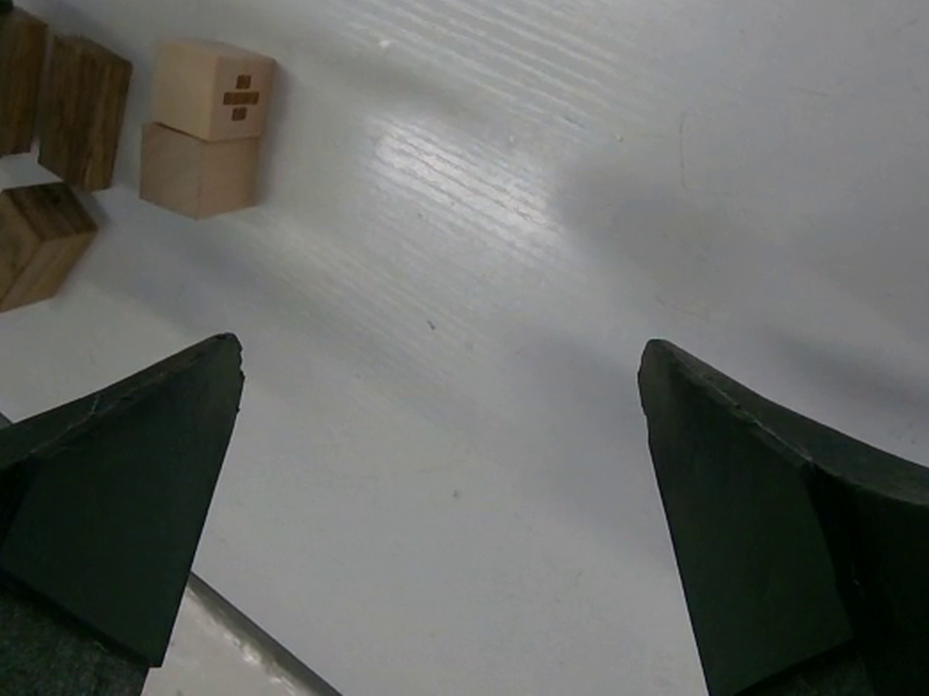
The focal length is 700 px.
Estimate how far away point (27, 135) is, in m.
0.304
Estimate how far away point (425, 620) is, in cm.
29.2
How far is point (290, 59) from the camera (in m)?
0.256
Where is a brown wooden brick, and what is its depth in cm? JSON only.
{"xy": [87, 75], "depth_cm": 28.2}
